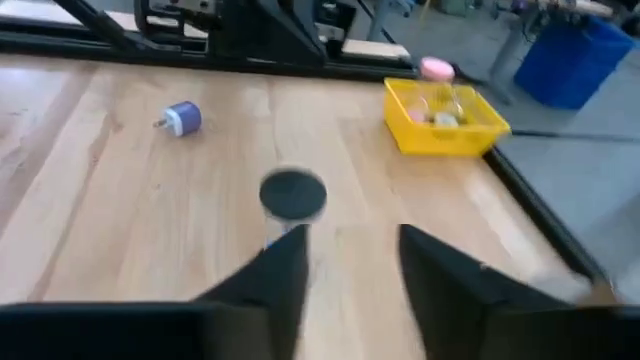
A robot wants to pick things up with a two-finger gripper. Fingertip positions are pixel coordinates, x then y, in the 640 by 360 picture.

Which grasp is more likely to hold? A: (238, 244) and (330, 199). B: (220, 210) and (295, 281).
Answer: A

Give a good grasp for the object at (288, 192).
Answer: [[242, 212], [331, 228]]

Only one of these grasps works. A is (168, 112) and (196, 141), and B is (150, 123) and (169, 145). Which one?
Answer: A

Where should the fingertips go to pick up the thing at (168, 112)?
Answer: [[161, 115], [206, 137]]

